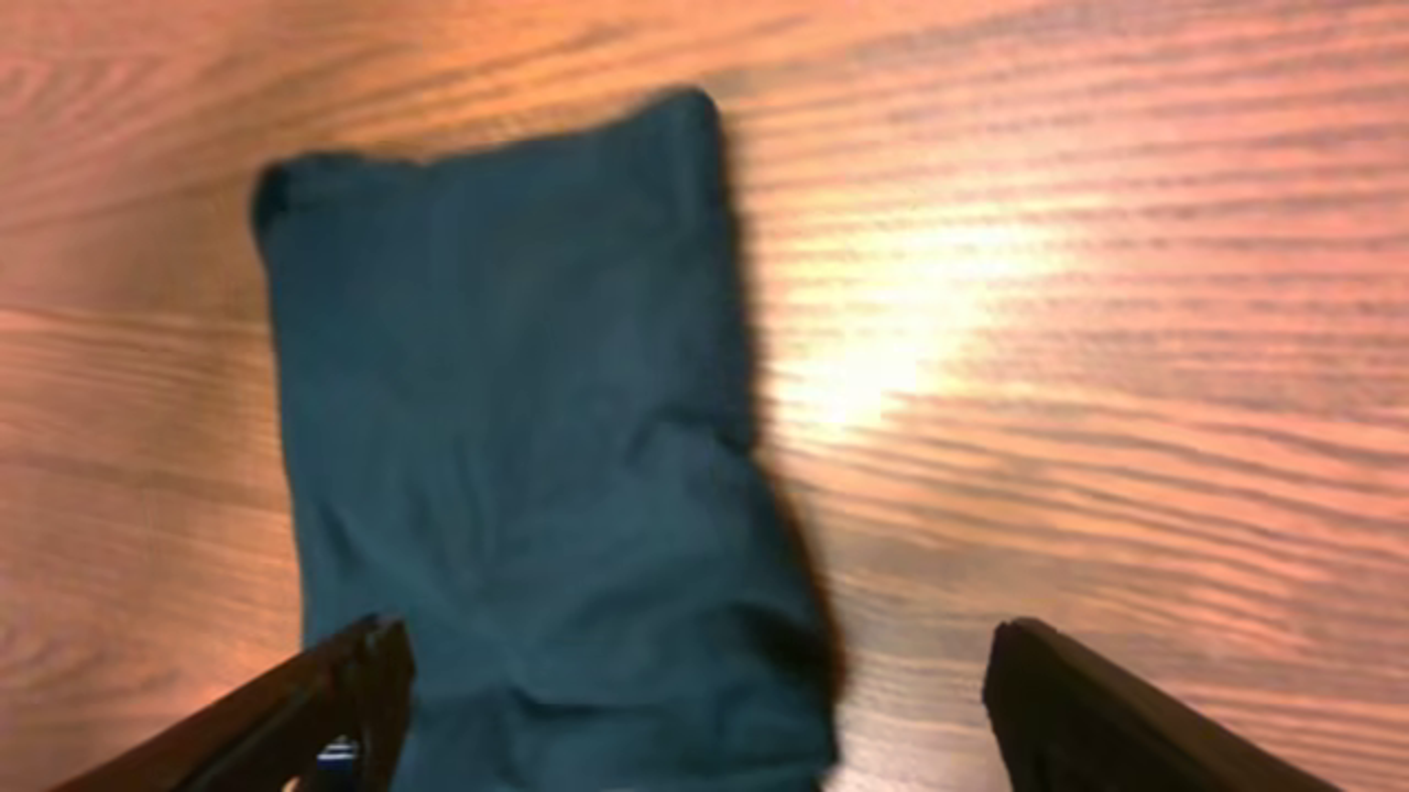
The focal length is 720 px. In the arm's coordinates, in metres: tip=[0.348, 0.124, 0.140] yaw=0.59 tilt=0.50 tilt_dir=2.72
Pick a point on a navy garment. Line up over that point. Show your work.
Navy garment: at (536, 509)
Spot straight below the gripper: (824, 494)
Error right in the picture ≈ -0.088 m
Error up in the picture ≈ -0.004 m
Picture right, in the arm's axes = (cos(yaw), sin(yaw)) = (cos(0.59), sin(0.59)) = (0.831, 0.556)
Picture up, in the arm's axes = (-sin(yaw), cos(yaw)) = (-0.556, 0.831)
Move = error right * picture right + error up * picture up = -0.088 * (0.831, 0.556) + (-0.004) * (-0.556, 0.831) = (-0.071, -0.052) m
Goal = tip + move = (0.348, 0.124) + (-0.071, -0.052) = (0.277, 0.072) m
Length of the move = sqrt((-0.071)^2 + (-0.052)^2) = 0.088 m
Lined up to begin with (within 0.02 m)? 0.088 >= 0.02, so no
